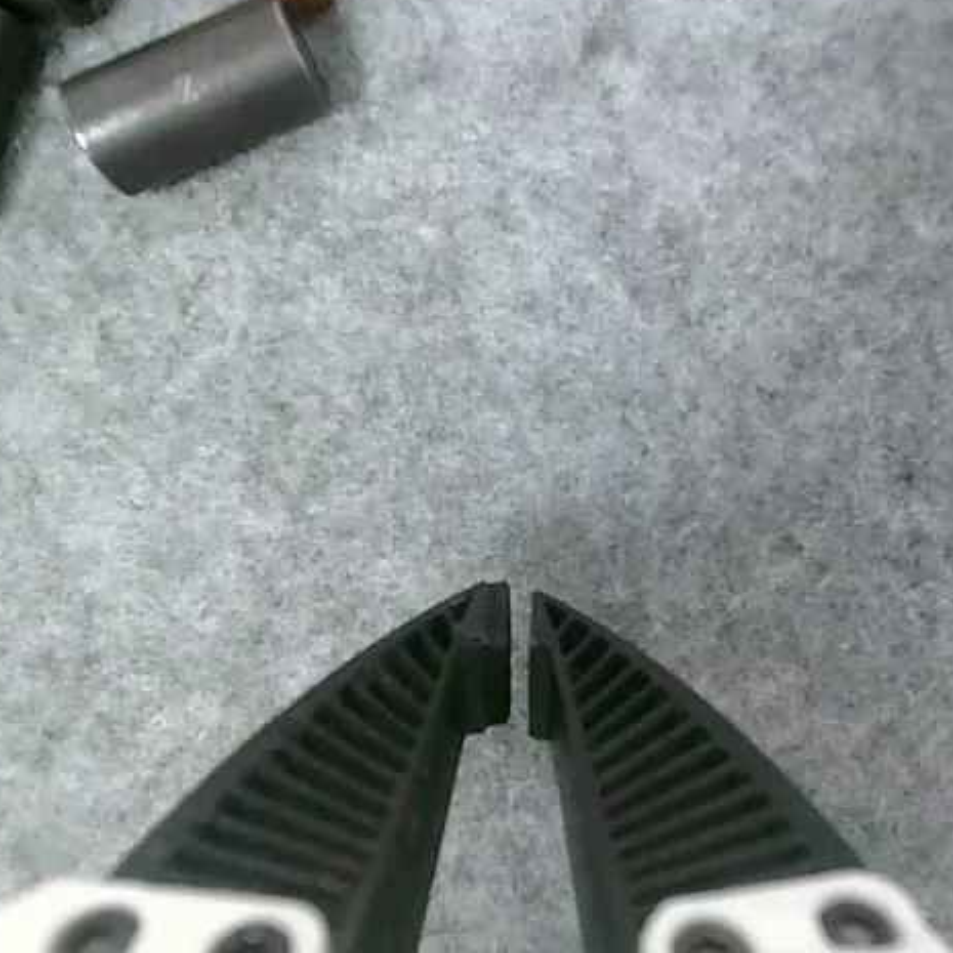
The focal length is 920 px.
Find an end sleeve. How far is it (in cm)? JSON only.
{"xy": [195, 91], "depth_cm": 13.2}
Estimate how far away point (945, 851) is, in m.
0.133
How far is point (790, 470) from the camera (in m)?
0.138
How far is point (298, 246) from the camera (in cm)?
14.3
